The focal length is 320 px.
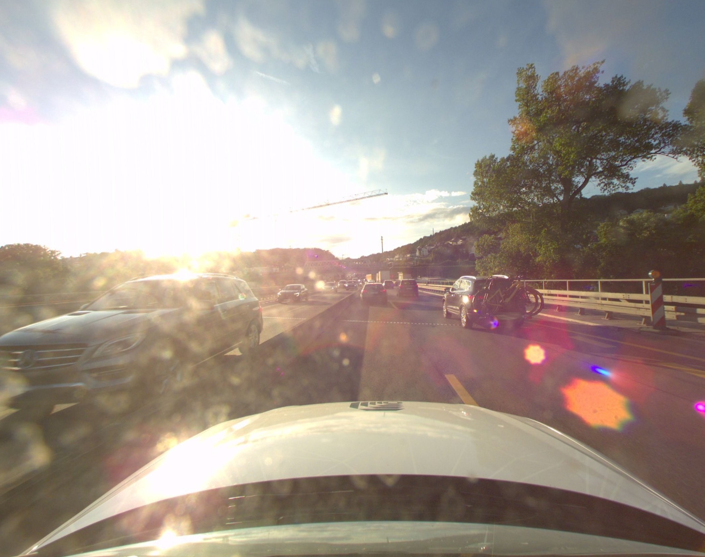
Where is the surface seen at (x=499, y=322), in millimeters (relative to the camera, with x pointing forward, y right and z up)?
(7718, 3613, -1053)

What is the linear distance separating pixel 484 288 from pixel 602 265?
94.7 ft

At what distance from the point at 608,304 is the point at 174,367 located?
37.0ft

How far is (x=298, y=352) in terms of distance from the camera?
662 cm

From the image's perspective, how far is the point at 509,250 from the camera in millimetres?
42119

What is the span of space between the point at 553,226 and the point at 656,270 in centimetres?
1246

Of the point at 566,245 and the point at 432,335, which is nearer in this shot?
the point at 432,335

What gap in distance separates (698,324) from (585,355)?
4.59 metres

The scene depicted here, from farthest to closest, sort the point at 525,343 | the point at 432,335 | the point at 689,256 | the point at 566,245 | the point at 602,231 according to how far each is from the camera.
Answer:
the point at 602,231, the point at 566,245, the point at 689,256, the point at 432,335, the point at 525,343

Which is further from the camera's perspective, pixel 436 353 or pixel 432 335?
pixel 432 335

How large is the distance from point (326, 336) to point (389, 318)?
4.20 m

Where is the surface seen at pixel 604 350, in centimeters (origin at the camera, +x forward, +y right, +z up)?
(613, 501, -143)

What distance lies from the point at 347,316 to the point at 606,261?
89.8ft

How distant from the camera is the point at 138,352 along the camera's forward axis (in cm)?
456

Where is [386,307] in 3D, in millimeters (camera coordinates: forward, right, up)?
(18293, 1953, -1625)

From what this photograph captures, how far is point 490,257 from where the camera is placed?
4268 centimetres

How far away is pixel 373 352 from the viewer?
22.6 ft

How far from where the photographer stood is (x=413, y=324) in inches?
434

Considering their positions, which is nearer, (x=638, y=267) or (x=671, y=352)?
(x=671, y=352)

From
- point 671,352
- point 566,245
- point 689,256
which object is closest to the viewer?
point 671,352

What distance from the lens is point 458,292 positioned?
10239 millimetres

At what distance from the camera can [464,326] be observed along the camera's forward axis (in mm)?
9999

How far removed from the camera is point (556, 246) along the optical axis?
1235 inches
